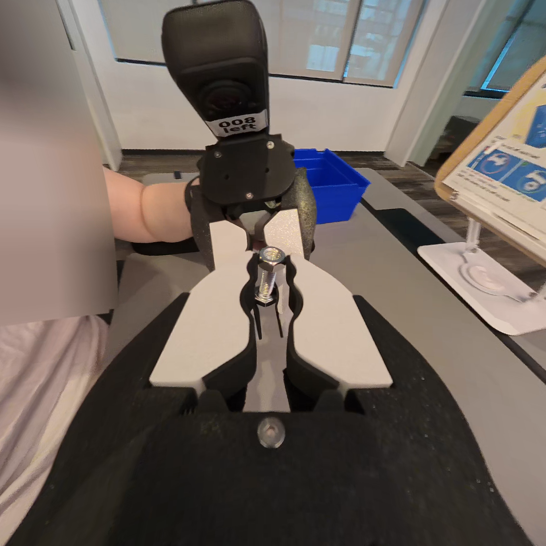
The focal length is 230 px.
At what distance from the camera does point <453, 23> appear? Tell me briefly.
Around 89.2in.
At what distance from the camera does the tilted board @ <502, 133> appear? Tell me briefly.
Around 14.4in.
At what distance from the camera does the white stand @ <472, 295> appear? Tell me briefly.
Around 16.7in.
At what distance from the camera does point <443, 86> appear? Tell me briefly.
Around 96.5in.
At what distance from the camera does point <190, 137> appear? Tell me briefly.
Around 98.3in.
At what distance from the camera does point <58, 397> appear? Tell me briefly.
Around 10.4in.
